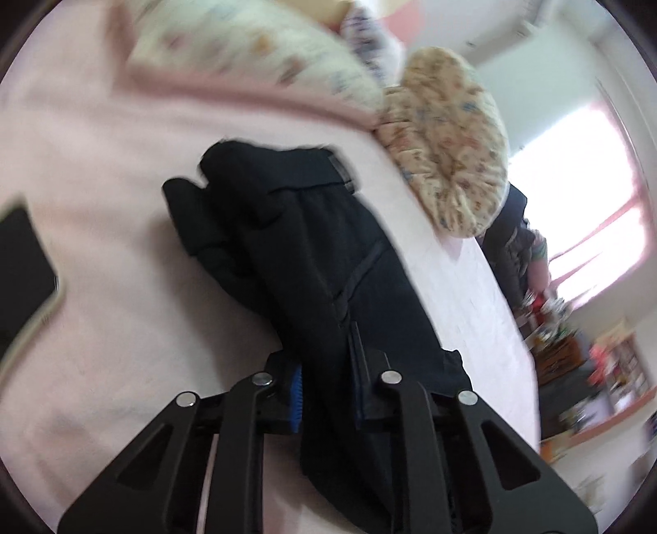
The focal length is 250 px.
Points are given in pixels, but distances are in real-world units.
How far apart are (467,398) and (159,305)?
0.138 m

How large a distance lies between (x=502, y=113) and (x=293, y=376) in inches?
101.29

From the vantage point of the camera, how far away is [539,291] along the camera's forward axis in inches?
53.90

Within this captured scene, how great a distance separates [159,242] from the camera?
119 millimetres

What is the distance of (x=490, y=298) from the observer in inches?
30.58

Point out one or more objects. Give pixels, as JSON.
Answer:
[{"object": "dark phone", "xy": [24, 263]}]

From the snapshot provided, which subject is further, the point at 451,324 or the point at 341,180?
the point at 451,324

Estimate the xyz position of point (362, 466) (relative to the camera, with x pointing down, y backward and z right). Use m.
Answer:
(0.102, -0.100, 0.018)

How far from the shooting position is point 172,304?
11.3 cm

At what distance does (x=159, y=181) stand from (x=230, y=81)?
0.473 ft

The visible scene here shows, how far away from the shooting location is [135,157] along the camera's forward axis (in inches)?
4.74

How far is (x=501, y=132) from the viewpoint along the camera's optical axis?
456mm

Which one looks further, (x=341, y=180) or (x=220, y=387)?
(x=341, y=180)

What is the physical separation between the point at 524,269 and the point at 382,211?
5.266 feet

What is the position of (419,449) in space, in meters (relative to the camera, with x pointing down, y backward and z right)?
(0.044, -0.046, 0.022)

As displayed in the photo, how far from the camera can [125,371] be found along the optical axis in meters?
0.080

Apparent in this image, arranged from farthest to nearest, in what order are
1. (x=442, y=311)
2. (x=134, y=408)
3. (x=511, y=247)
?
(x=511, y=247)
(x=442, y=311)
(x=134, y=408)

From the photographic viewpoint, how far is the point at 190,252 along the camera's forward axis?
0.385ft
